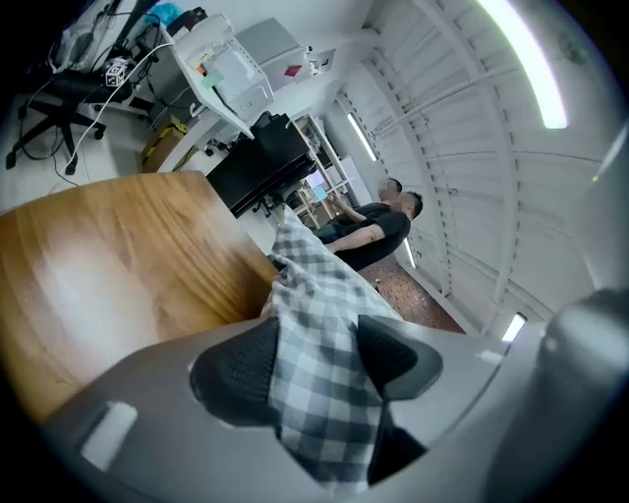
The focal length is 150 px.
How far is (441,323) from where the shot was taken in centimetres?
298.6

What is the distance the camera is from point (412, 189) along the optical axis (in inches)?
122.02

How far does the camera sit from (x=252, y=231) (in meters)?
1.64

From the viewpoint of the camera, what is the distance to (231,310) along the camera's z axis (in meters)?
0.16
